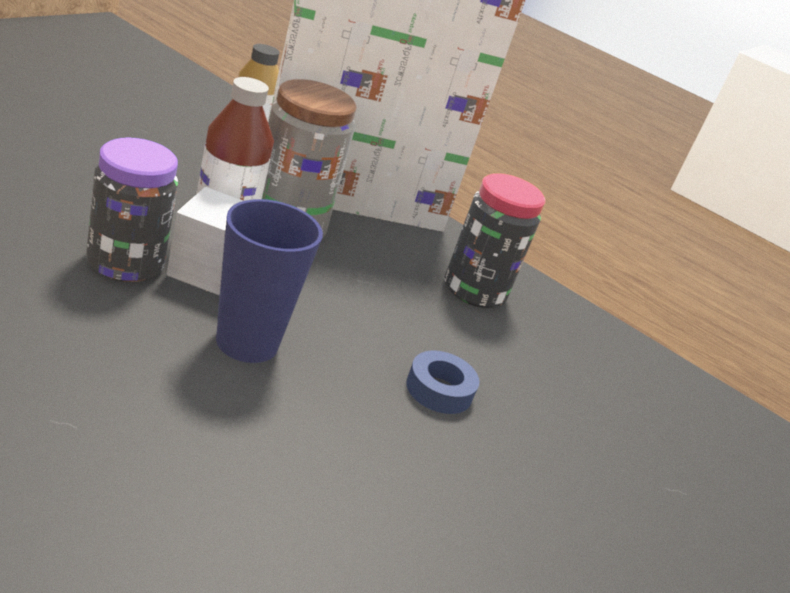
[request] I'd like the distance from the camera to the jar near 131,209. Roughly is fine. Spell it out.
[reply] Six hundred ninety-three millimetres
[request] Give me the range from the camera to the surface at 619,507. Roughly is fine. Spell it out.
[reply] Six hundred seventy-six millimetres
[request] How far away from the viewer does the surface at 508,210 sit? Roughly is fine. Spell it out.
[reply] Eight hundred one millimetres
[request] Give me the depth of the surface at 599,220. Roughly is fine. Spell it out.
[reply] Three thousand one hundred sixty-nine millimetres
